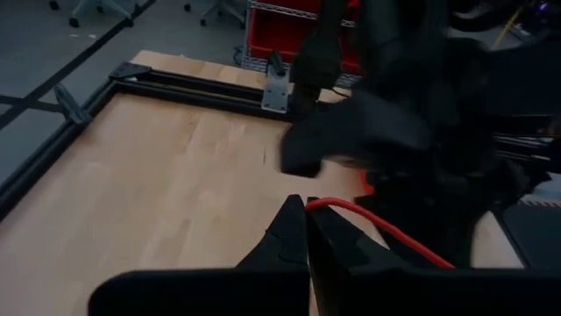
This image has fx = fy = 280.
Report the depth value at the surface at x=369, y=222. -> Around 43.8 cm.
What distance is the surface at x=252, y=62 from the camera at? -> 188.2 cm, roughly.
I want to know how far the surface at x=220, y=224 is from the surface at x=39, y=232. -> I get 21.3 cm.
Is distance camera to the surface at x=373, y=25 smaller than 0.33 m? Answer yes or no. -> yes
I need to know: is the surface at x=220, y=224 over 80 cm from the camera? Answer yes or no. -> no
